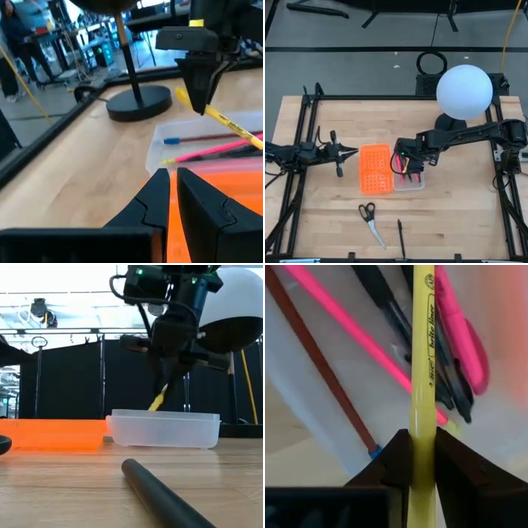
Query: After a 450 millimeters push forward along its pointing axis, is the end effector still shy of the yellow pen at (227, 124)? (yes/no)
Result: no
Query: Work out how far left or right the yellow pen at (227, 124) is from the claw. [mm]
Result: right 92
